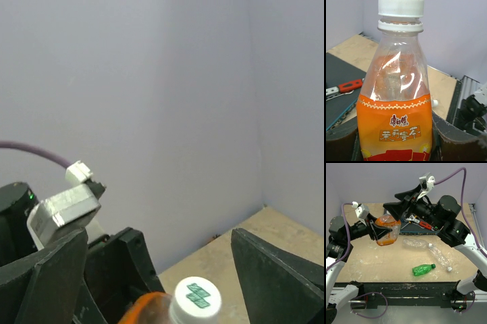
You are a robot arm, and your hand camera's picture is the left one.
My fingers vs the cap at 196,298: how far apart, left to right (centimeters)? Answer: Probably 2.2 centimeters right.
